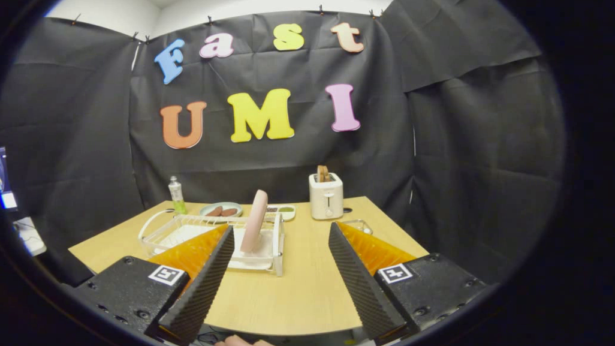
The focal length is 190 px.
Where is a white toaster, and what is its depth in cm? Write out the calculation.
Position in the image: (326, 196)
Edge pixels: (309, 197), (342, 195)
Size in the image = √((342 - 309)² + (197 - 195)²) = 33 px
Actual size ≈ 12.1 cm
Distance from the camera = focal length · actual size / size in the image = 190 · 12.1 / 33 = 69.7 cm
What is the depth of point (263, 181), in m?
1.021
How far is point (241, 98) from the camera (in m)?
1.027
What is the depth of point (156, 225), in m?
0.614
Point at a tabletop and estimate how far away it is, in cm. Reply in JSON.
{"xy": [300, 284], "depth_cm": 31.8}
